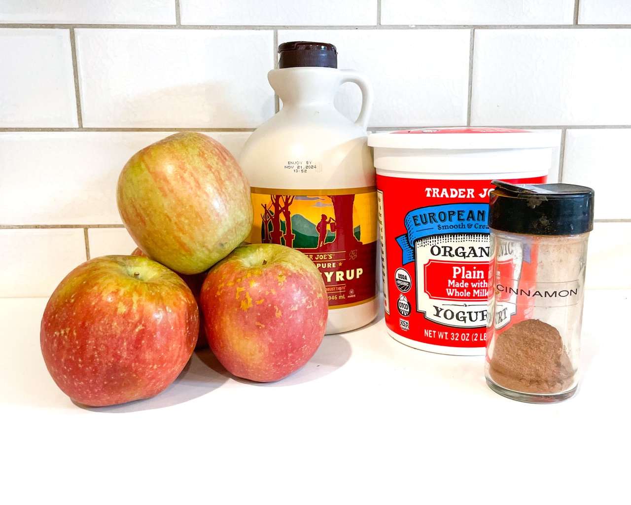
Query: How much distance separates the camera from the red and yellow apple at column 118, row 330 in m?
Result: 0.434 meters
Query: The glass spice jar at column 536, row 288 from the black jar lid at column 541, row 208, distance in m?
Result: 0.055 meters
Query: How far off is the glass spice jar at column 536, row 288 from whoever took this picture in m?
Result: 0.459 meters
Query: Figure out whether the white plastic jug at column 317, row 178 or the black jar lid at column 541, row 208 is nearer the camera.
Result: the black jar lid
